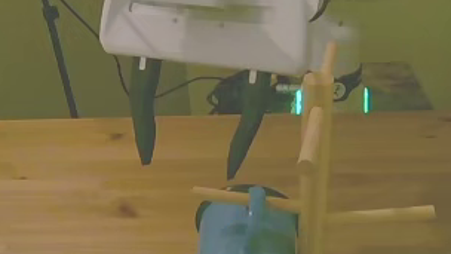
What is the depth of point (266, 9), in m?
0.500
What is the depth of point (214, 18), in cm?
51.2
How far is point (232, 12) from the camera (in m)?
0.509
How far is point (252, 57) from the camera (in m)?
0.503
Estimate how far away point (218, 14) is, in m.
0.513
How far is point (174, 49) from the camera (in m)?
0.525
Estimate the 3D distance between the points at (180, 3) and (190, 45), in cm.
4.0
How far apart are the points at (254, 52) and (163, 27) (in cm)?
9.0
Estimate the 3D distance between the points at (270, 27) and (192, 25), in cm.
7.3
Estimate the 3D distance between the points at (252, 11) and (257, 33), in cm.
2.0
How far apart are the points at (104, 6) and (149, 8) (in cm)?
4.4
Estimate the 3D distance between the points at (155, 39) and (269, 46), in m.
0.109
